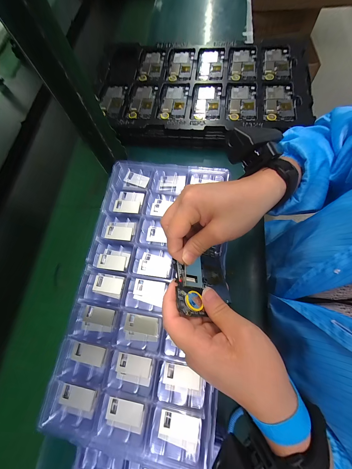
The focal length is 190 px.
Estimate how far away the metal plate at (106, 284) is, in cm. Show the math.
Opposite edges: (94, 282), (122, 286)
Real size ≈ 4.2 cm
Size in the image = √((122 - 94)² + (286 - 282)²) = 28 px
Depth = focal length × real size / size in the image = 190 × 4.2 / 28 = 28.5 cm
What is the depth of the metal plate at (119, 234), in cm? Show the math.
Opposite edges: (105, 231), (133, 234)
Real size ≈ 4.4 cm
Size in the image = √((133 - 105)² + (234 - 231)²) = 28 px
Depth = focal length × real size / size in the image = 190 × 4.4 / 28 = 29.9 cm
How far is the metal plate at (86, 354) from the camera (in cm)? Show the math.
Opposite edges: (71, 350), (104, 358)
Real size ≈ 4.5 cm
Size in the image = √((104 - 71)² + (358 - 350)²) = 34 px
Depth = focal length × real size / size in the image = 190 × 4.5 / 34 = 25.1 cm
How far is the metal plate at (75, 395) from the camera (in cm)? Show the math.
Opposite edges: (60, 393), (94, 402)
Real size ≈ 4.4 cm
Size in the image = √((94 - 60)² + (402 - 393)²) = 35 px
Depth = focal length × real size / size in the image = 190 × 4.4 / 35 = 23.9 cm
